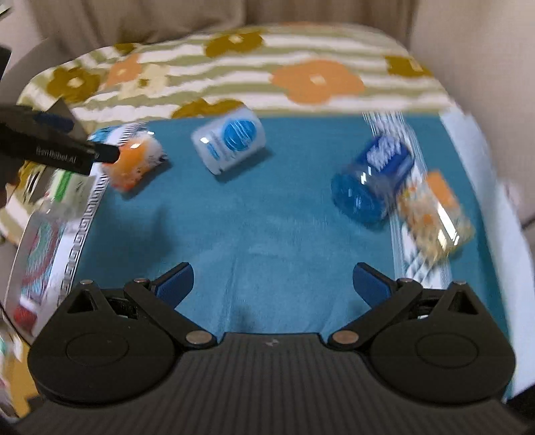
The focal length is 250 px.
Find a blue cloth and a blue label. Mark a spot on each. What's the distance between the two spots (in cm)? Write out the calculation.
Blue cloth: pixel (262, 234), depth ≈ 26.5 cm
Blue label: pixel (238, 133), depth ≈ 27.1 cm
Offset across the image ≈ 11.5 cm
Depth offset = 27.1 - 26.5 = 0.6 cm
Straight-line distance = sqrt(offset across the image^2 + depth offset^2) = sqrt(11.5^2 + 0.6^2) = 11.5 cm
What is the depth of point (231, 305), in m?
0.23
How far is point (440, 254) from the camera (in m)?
0.21
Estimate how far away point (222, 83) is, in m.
0.75
